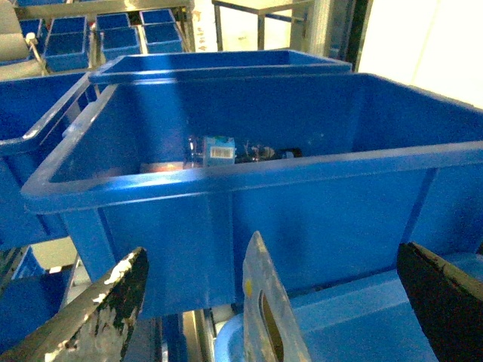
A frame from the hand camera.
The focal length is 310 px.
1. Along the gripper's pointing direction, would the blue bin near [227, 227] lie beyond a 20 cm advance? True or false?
False
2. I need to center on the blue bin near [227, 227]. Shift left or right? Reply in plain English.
Confirmed: left.
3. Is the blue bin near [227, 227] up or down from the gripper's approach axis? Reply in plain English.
Move down.
